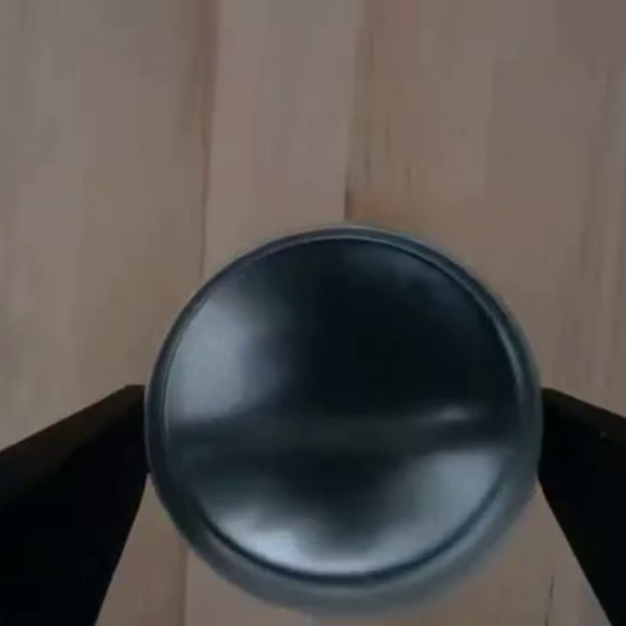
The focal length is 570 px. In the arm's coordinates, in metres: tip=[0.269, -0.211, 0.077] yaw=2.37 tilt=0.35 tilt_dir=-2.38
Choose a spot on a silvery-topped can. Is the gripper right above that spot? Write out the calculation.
Silvery-topped can: at (343, 423)
Going straight down, the gripper lands at: (349, 416)
Gap right in the picture: about -0.003 m
Gap up in the picture: about 0.001 m
Picture right, in the arm's axes = (cos(yaw), sin(yaw)) = (cos(2.37), sin(2.37)) = (-0.717, 0.697)
Picture up, in the arm's axes = (-sin(yaw), cos(yaw)) = (-0.697, -0.717)
Move = gap right * picture right + gap up * picture up = -0.003 * (-0.717, 0.697) + 0.001 * (-0.697, -0.717) = (0.001, -0.003) m
Target = tip + move = (0.269, -0.211) + (0.001, -0.003) = (0.270, -0.214) m
Length of the move = sqrt(0.001^2 + (-0.003)^2) = 0.003 m
Lined up (within 0.02 m)? 0.003 < 0.02, so yes
